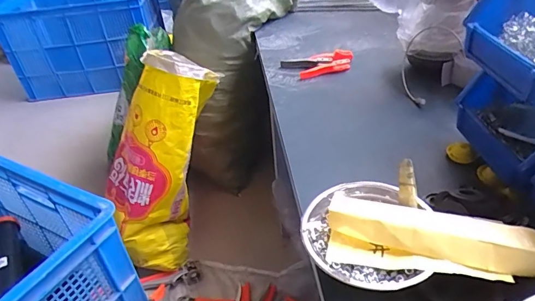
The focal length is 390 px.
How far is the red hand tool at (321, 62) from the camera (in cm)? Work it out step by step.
Edges: (281, 67), (352, 52)
Actual size across the line of sight ≈ 18.0 cm
Size in the image = sqrt((352 - 281)^2 + (67 - 52)^2) = 73 px
Depth = focal length * actual size / size in the image = 390 * 18.0 / 73 = 96.2 cm
